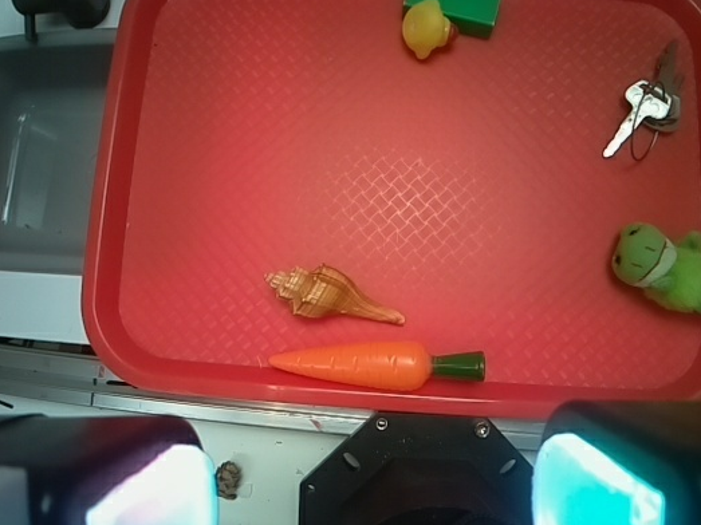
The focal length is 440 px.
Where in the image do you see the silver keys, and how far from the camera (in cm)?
[648, 110], 27.6 cm

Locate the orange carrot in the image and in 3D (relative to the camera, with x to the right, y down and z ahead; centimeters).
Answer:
(369, 363), at (1.1, 5.8, 25.4)

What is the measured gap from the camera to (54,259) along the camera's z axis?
0.304 metres

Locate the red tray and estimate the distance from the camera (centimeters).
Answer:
[355, 145], 29.2 centimeters

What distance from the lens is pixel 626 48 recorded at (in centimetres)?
29.1

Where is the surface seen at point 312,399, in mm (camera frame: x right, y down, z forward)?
(-23, 82, 262)

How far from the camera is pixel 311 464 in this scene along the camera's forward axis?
0.270 metres

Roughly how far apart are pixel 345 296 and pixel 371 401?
0.064 metres

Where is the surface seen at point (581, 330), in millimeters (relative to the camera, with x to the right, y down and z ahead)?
(143, 42, 267)

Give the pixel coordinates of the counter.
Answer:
(32, 406)

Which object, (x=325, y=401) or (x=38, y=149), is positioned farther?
(x=38, y=149)

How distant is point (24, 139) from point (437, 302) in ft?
1.057

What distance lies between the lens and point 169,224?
0.960 feet

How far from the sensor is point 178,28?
1.026 feet

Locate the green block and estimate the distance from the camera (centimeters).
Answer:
(460, 2), 28.6 centimeters

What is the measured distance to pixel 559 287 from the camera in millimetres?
271

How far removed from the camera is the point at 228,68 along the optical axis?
1.003 ft

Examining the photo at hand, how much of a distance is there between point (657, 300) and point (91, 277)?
0.354m

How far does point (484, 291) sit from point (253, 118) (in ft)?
0.619

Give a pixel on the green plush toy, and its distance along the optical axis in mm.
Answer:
(669, 272), 246 mm

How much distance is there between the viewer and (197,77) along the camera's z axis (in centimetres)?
30.6
